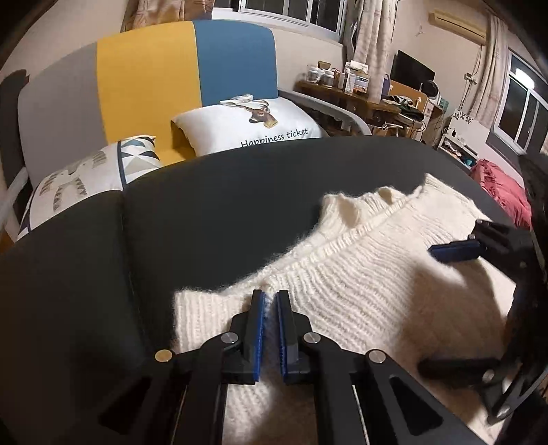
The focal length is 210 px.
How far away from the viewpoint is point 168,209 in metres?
0.202

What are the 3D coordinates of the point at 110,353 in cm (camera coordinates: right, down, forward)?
(-11.5, 8.9, 9.4)

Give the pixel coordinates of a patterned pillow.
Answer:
(84, 178)

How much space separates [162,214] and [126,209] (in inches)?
2.07

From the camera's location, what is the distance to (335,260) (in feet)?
0.462

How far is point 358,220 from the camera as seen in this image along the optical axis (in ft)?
0.565

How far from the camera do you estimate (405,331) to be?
3.97 inches

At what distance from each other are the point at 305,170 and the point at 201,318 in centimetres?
23.5

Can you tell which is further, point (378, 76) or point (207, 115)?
point (378, 76)

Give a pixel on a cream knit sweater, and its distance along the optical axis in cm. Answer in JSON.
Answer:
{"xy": [361, 285], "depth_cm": 12.5}

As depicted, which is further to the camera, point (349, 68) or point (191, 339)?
point (349, 68)

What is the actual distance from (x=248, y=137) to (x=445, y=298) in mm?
636

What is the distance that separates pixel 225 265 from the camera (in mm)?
162

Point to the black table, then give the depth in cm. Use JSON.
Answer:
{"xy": [222, 213], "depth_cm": 20.5}

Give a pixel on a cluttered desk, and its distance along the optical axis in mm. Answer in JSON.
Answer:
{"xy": [361, 92], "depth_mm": 1093}

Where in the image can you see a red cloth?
(502, 192)

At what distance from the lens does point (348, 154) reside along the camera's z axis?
0.352 m

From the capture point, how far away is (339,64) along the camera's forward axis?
4.034ft

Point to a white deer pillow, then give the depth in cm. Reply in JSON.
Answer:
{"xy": [250, 126], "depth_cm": 63.7}

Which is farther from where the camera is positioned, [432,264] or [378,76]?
[378,76]

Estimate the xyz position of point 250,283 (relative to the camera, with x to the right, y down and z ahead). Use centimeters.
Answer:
(-1.5, 3.8, 12.9)

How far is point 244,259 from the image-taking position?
0.550 ft

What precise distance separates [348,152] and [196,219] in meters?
0.294
